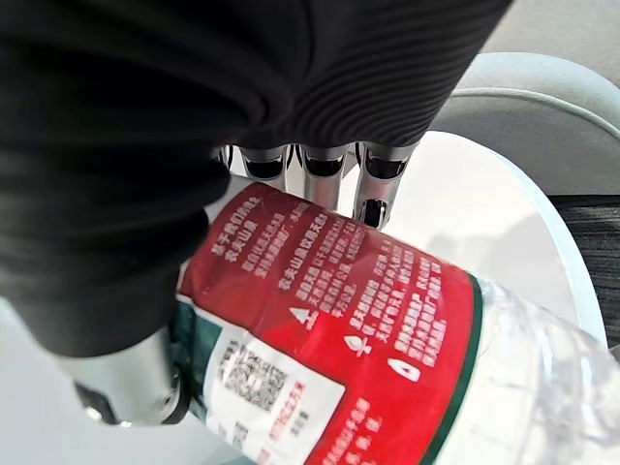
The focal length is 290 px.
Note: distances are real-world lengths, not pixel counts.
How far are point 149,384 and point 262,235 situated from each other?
45 mm

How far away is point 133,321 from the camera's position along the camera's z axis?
57 millimetres

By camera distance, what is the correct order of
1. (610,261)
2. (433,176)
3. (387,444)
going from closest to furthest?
1. (387,444)
2. (433,176)
3. (610,261)

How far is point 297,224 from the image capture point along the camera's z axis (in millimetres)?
89

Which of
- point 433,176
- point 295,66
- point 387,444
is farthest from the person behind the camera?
point 433,176

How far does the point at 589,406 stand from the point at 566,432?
0.01 meters

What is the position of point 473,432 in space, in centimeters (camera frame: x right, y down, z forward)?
(4.0, 4.4, 6.8)

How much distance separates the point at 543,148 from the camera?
0.37 meters

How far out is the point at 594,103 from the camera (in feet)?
1.01

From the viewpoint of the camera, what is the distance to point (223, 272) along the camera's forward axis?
0.262 feet

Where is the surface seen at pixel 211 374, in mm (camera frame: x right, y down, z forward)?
(-23, 33, 75)

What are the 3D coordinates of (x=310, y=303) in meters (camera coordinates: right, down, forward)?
(0.002, 0.016, 0.077)

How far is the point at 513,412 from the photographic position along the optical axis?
0.229ft

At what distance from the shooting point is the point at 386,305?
0.08 metres

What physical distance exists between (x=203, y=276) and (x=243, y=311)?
15 mm

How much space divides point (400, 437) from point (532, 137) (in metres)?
0.43

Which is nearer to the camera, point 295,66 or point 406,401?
point 295,66

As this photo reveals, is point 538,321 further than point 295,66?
Yes

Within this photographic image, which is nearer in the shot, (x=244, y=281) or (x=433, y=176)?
(x=244, y=281)

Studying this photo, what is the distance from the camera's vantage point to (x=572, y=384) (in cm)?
7.4

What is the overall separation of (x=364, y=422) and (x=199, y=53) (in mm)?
77

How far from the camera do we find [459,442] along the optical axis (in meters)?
0.07

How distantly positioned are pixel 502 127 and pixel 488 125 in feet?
0.05
